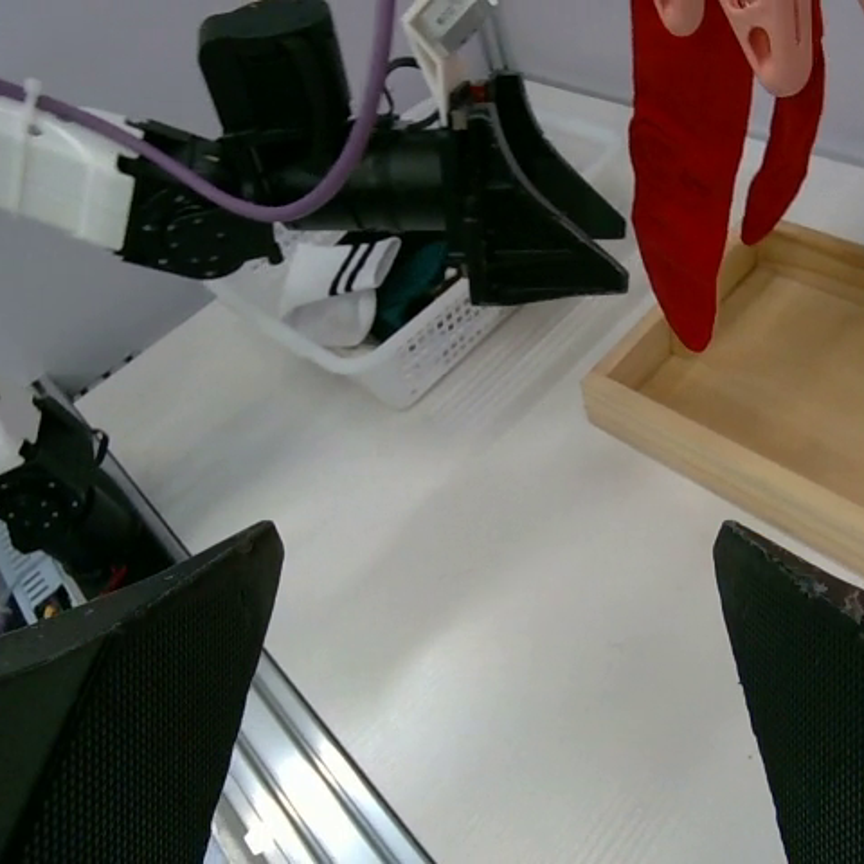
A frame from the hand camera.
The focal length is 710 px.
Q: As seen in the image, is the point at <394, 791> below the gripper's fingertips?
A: Yes.
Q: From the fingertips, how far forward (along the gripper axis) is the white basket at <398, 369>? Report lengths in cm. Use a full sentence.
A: Along the tool axis, the white basket at <398, 369> sits beyond the tool tip by 33.0 centimeters.
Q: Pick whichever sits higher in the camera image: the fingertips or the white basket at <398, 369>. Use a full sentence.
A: The white basket at <398, 369> is higher in the camera image.
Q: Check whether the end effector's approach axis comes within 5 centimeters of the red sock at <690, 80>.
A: no
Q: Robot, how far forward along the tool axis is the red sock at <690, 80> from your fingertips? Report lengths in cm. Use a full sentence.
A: In the gripper's forward direction, the gap from the tips to the red sock at <690, 80> measures 26.4 centimeters.
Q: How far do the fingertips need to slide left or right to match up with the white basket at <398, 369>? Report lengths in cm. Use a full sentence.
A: The side offset from the fingertips to the white basket at <398, 369> works out to 8.8 centimeters to the left.
